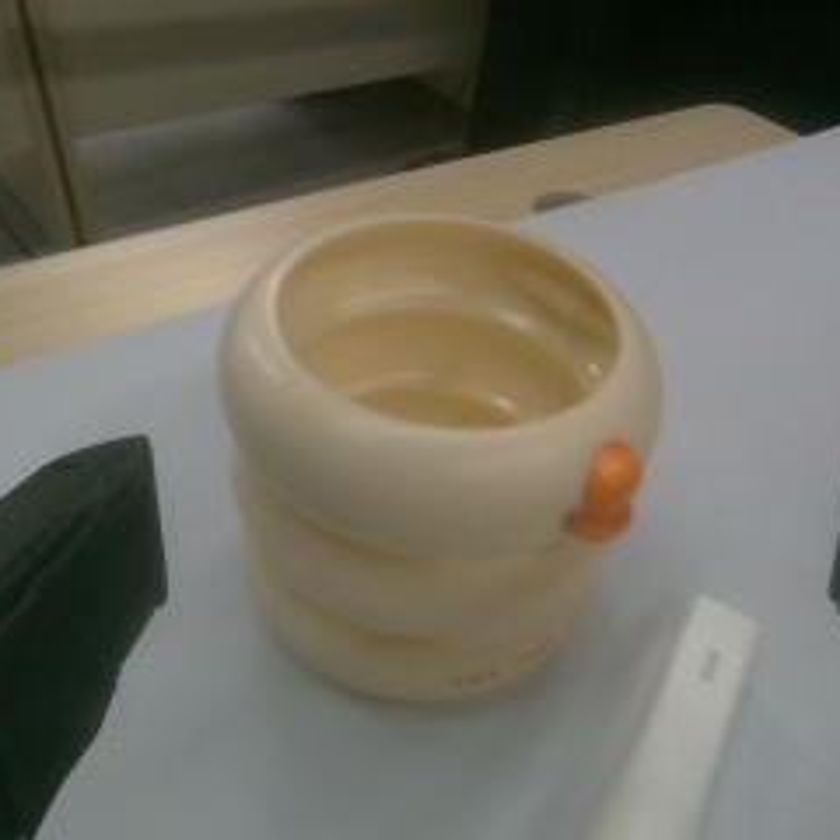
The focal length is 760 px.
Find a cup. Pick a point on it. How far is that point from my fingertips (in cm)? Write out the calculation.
Where the fingertips would meet: pixel (485, 471), depth ≈ 11.4 cm
Cup: pixel (442, 376), depth ≈ 22.2 cm
Ahead = object depth - fingertip depth = 22.2 - 11.4 = 10.8 cm
Right of the fingertips ≈ -0.3 cm
Down from the fingertips ≈ -2.0 cm
Distance = sqrt(ahead^2 + right^2 + down^2) = sqrt(10.8^2 + (-0.3)^2 + (-2.0)^2) = 11.0 cm
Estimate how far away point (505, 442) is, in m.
0.145
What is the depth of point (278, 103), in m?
2.038
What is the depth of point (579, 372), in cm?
19.6
